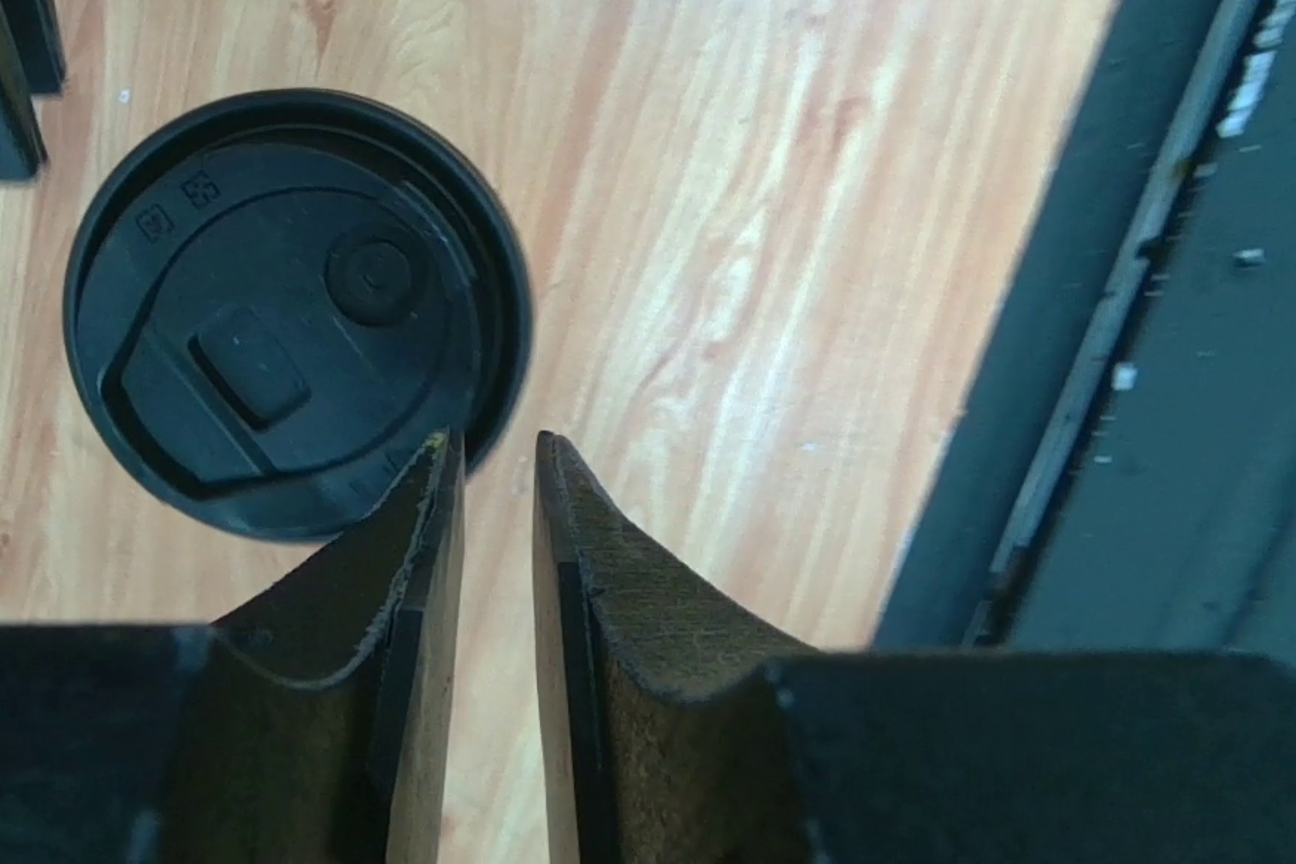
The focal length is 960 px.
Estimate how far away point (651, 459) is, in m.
0.285
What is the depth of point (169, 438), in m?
0.176
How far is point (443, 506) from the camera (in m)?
0.114
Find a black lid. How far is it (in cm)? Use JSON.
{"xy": [296, 289], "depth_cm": 16.9}
